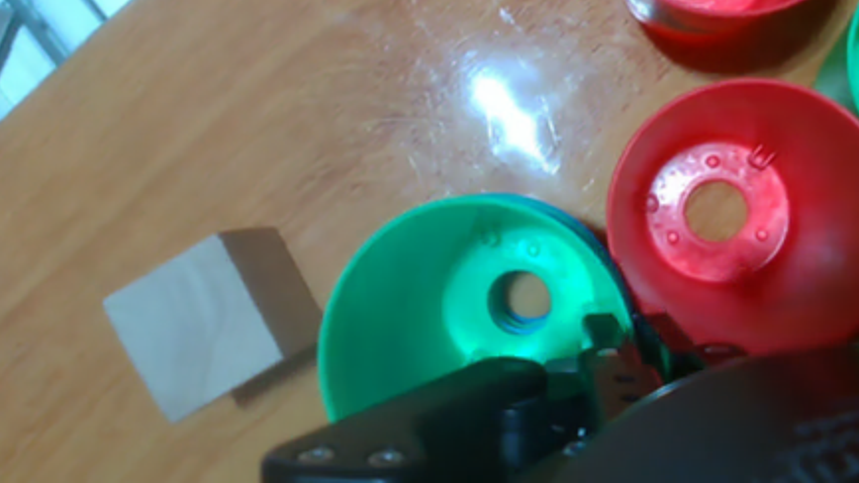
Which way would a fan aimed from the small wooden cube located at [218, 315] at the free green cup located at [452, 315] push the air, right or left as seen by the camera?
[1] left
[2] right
2
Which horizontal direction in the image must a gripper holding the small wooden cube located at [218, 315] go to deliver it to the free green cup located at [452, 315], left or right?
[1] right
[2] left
1
